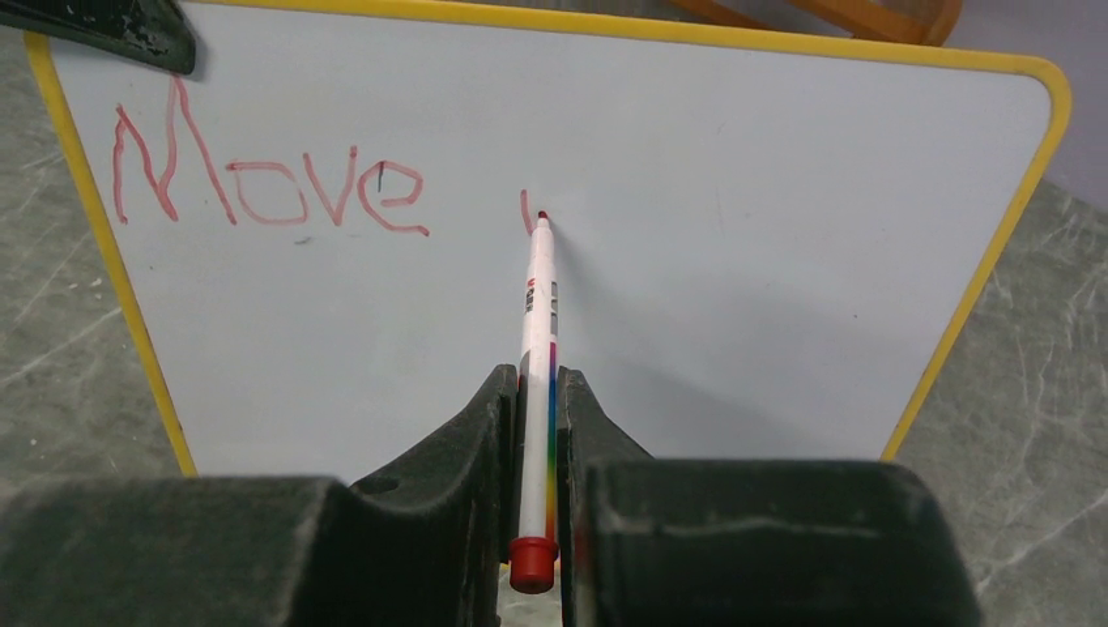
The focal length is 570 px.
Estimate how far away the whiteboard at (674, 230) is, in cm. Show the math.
Physical size ≈ 35.0 cm
Edges: (102, 246), (1014, 222)
Size in the image = √((1014 − 102)² + (246 − 222)²) = 912 px
Distance from the camera = focal length × physical size / size in the image = 570 × 35.0 / 912 = 21.9 cm
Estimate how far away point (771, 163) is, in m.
0.206
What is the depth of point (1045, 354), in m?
0.455
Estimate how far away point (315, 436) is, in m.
0.258
